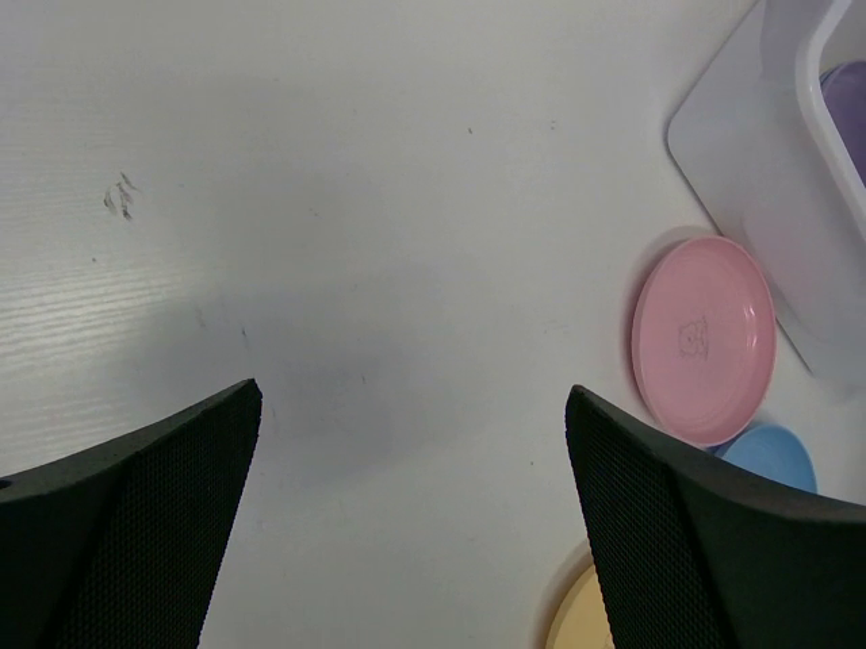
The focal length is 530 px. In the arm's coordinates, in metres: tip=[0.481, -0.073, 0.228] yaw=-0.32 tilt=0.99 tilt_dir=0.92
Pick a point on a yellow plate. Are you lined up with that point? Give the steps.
Yellow plate: pixel (578, 628)
Spot straight below the gripper: (278, 364)
Error right in the picture ≈ 0.256 m
Error up in the picture ≈ -0.229 m
Picture right, in the arm's axes = (cos(yaw), sin(yaw)) = (cos(-0.32), sin(-0.32)) = (0.949, -0.315)
Picture up, in the arm's axes = (-sin(yaw), cos(yaw)) = (0.315, 0.949)
Move = error right × picture right + error up × picture up = 0.256 × (0.949, -0.315) + (-0.229) × (0.315, 0.949) = (0.171, -0.298) m
Goal = tip + move = (0.481, -0.073) + (0.171, -0.298) = (0.652, -0.371) m
Length of the move = √(0.171² + (-0.298)²) = 0.344 m
Lined up (within 0.02 m)? 0.344 ≥ 0.02, so no
